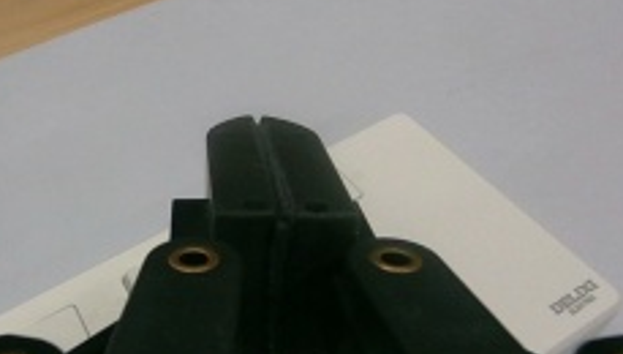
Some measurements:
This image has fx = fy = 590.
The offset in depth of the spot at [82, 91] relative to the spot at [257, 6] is -43 mm.
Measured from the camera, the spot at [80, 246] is 200 mm away.
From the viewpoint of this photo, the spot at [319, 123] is 244 mm away.
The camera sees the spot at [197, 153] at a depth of 232 mm.
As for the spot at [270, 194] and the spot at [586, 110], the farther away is the spot at [586, 110].
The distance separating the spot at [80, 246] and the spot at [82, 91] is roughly 87 mm.
